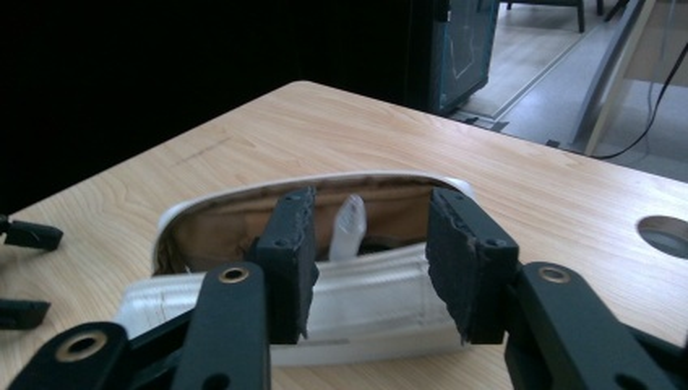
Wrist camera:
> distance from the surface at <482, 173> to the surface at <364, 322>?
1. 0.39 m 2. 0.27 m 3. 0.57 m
2. 0.27 m
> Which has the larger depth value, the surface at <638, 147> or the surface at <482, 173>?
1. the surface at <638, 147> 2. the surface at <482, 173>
1. the surface at <638, 147>
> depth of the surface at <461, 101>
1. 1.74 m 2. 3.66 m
1. 1.74 m
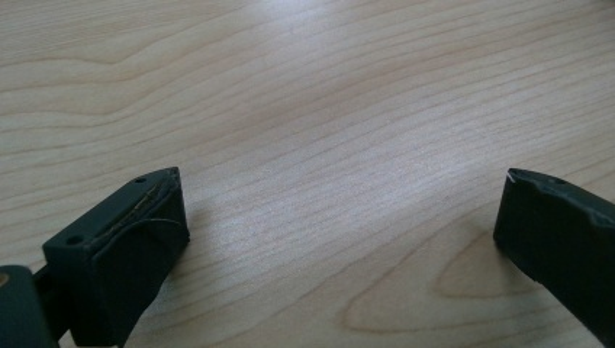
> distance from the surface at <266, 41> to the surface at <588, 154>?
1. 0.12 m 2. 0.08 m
1. 0.12 m
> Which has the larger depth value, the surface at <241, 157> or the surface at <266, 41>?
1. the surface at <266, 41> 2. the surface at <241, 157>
1. the surface at <266, 41>
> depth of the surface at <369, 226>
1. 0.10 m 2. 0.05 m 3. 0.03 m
1. 0.10 m
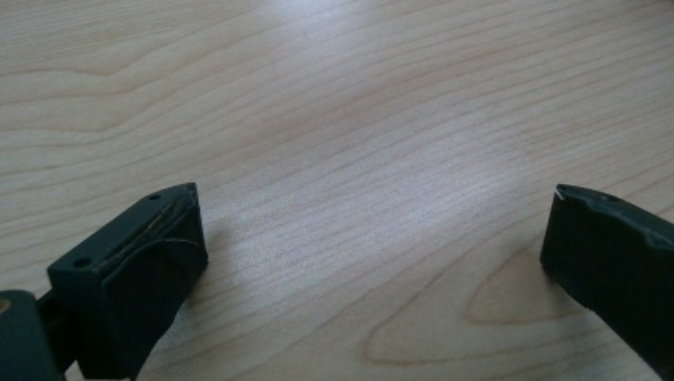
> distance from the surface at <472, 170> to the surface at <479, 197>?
0.01 m
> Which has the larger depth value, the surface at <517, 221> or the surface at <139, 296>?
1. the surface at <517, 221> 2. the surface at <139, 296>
1. the surface at <517, 221>
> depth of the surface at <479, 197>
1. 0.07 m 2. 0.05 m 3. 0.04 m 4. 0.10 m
4. 0.10 m
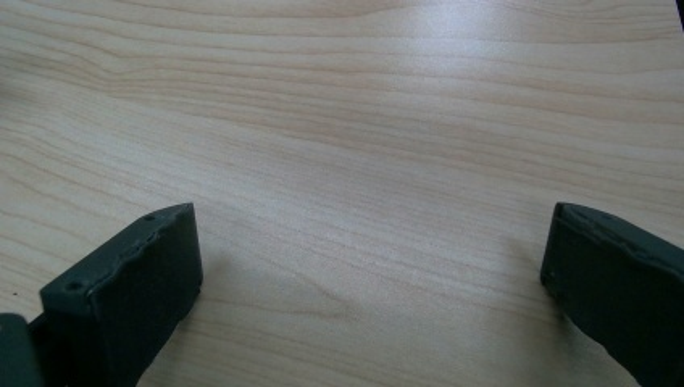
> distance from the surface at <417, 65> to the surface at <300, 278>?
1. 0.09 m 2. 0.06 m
1. 0.09 m
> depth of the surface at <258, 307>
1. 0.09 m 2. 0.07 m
1. 0.09 m
